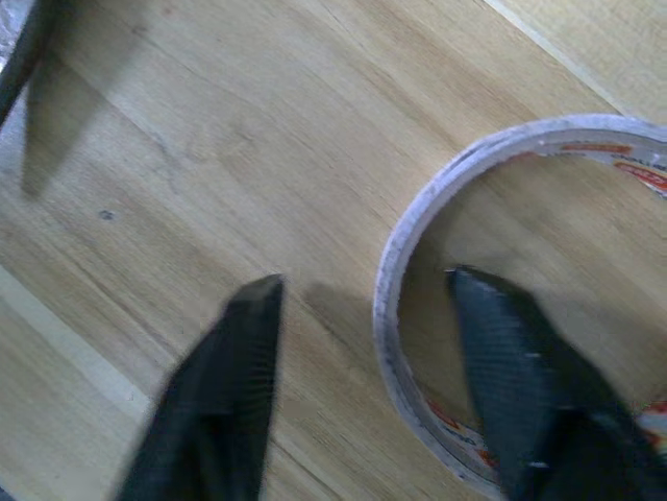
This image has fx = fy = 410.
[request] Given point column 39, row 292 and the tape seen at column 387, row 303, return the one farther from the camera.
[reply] Point column 39, row 292
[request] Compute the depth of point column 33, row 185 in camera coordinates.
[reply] Around 12.0 cm
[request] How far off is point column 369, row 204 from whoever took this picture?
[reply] Around 10.8 cm
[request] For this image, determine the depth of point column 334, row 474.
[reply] Around 11.6 cm
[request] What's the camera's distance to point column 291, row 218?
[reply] Around 11.2 cm
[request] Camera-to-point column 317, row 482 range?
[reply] Around 11.7 cm
